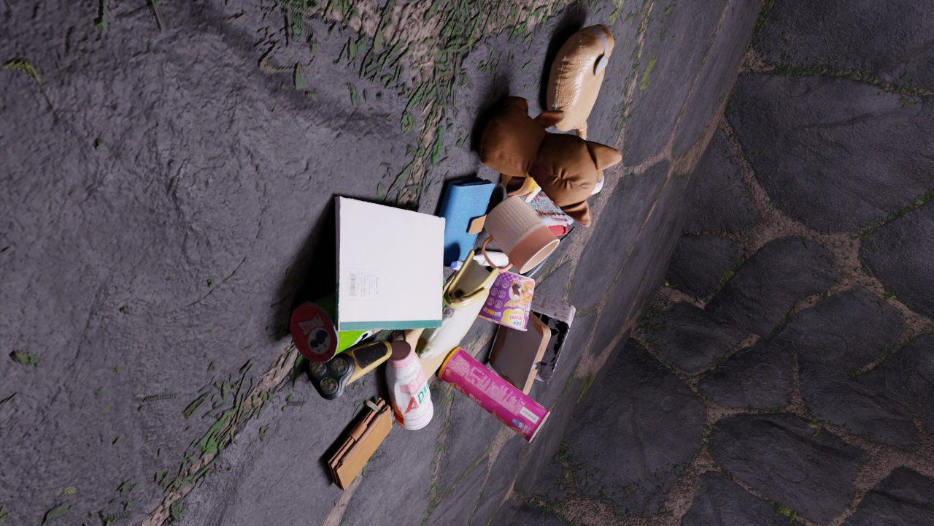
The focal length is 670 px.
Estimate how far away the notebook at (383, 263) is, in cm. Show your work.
Edges: (387, 205), (387, 329)
Actual span parallel to the image plane ≈ 15.1 cm
Apparent span = 329 - 205 = 124 px
Depth = focal length · actual span / apparent span = 670 · 15.1 / 124 = 81.6 cm
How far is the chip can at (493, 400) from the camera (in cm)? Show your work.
Edges: (445, 358), (541, 427)
Actual span parallel to the image plane ≈ 22.1 cm
Apparent span = √((541 - 445)² + (427 - 358)²) = 118 px
Depth = focal length · actual span / apparent span = 670 · 22.1 / 118 = 125.5 cm
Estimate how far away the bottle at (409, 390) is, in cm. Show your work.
Edges: (399, 340), (416, 430)
Actual span parallel to the image plane ≈ 14.7 cm
Apparent span = √((416 - 399)² + (430 - 340)²) = 92 px
Depth = focal length · actual span / apparent span = 670 · 14.7 / 92 = 107.1 cm
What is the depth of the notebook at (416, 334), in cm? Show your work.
Edges: (458, 271), (428, 379)
Actual span parallel to the image plane ≈ 19.3 cm
Apparent span = √((458 - 428)² + (379 - 271)²) = 112 px
Depth = focal length · actual span / apparent span = 670 · 19.3 / 112 = 115.5 cm
